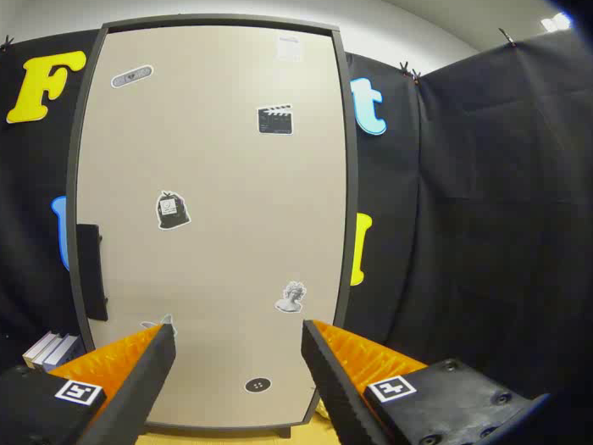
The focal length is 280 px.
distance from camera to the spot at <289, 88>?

31.3 cm

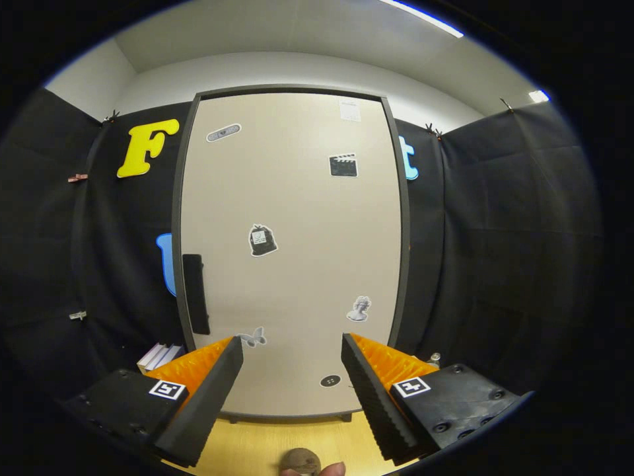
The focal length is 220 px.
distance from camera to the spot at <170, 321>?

64.9 cm

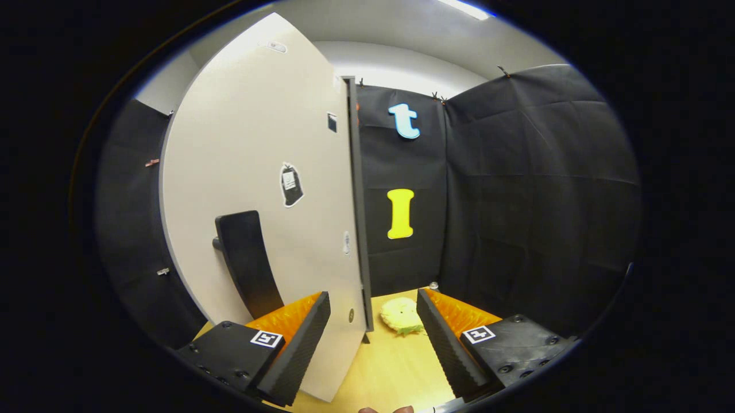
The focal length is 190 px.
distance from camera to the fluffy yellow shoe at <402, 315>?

57.0 cm

